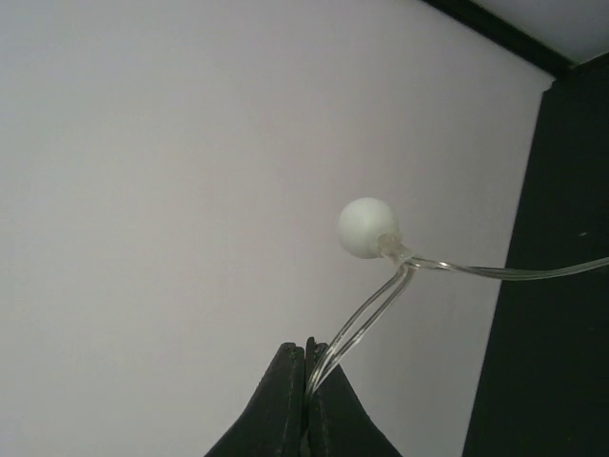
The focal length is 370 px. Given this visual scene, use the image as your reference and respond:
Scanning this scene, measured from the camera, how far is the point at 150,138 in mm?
523

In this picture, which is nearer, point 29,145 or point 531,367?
point 29,145

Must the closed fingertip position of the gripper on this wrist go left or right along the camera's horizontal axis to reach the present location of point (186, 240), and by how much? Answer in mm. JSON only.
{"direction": "left", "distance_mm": 173}

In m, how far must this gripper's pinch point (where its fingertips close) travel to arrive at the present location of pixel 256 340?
0.495

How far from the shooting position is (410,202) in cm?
66.1

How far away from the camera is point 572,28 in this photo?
2.236 ft

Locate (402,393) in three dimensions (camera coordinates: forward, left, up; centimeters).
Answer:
(64.8, -16.9, -28.3)

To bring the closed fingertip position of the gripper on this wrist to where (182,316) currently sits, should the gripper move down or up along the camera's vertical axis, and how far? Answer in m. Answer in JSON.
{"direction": "down", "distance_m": 0.089}

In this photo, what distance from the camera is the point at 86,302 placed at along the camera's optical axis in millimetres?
494

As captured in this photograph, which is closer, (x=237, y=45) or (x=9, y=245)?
(x=9, y=245)

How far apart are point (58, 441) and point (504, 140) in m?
0.881

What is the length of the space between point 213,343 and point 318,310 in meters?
0.168

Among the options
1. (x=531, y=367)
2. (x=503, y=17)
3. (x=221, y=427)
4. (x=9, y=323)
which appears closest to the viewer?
(x=9, y=323)

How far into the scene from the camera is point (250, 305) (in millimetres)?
565

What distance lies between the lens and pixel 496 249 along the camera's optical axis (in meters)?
0.719

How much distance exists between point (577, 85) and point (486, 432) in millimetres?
658

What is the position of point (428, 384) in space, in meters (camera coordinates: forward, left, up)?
(0.664, -0.219, -0.273)

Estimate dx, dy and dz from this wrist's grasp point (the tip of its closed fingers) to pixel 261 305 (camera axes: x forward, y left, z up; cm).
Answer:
(47.5, 6.9, -8.0)

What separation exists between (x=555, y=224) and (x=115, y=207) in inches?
28.04

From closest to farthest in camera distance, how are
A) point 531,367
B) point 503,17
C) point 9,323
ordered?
point 9,323 → point 531,367 → point 503,17

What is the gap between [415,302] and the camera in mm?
659

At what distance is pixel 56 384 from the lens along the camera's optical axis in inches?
18.98

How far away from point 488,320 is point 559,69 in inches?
20.84

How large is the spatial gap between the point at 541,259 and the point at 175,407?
2.121 ft

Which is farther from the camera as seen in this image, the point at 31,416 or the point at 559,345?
the point at 559,345

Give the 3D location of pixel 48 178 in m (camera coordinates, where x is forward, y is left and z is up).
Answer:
(0.480, 0.335, 0.068)

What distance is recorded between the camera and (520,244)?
0.705 metres
